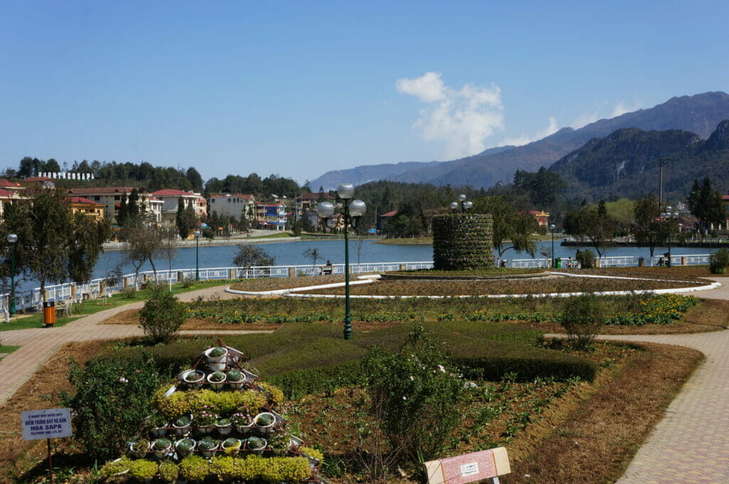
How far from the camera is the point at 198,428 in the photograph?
5559 millimetres

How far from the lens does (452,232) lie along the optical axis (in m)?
26.5

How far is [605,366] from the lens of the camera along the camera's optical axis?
10867 millimetres

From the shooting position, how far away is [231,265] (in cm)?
5478

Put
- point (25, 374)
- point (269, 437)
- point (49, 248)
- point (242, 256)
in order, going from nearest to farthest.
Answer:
point (269, 437)
point (25, 374)
point (49, 248)
point (242, 256)

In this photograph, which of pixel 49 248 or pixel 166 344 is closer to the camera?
pixel 166 344

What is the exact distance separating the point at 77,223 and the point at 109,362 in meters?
17.3

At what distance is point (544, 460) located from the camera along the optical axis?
257 inches

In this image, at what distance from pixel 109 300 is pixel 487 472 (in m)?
20.7

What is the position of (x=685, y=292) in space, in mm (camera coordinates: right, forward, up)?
(11184, 21734, -1746)

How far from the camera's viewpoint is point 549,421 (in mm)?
7930

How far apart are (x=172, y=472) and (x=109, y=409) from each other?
1508mm

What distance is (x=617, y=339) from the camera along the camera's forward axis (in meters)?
13.6

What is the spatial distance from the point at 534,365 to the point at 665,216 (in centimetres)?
4266

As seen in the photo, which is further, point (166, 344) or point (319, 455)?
point (166, 344)

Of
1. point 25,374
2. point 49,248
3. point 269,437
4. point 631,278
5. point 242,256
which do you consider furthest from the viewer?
point 242,256

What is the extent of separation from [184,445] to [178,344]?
6560 millimetres

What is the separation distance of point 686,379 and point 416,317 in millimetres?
7400

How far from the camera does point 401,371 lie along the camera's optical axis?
5973 millimetres

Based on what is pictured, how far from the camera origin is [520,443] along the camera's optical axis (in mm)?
7133

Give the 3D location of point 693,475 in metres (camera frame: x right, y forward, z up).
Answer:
(3.21, 6.10, -2.28)

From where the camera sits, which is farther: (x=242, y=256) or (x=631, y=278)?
(x=242, y=256)

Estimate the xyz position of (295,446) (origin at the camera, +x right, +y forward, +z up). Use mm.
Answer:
(-620, 5578, -1828)
